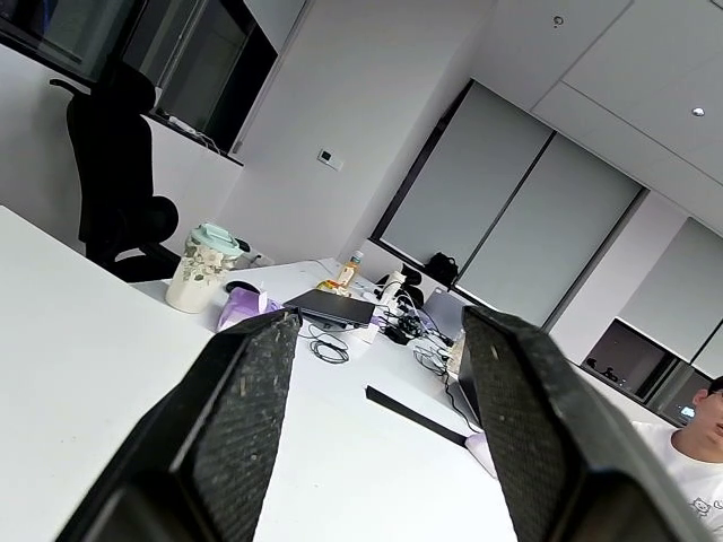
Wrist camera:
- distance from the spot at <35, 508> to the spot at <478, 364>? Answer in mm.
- approx. 344 millimetres
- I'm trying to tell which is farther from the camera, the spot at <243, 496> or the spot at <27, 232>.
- the spot at <27, 232>
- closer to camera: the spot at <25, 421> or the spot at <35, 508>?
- the spot at <35, 508>
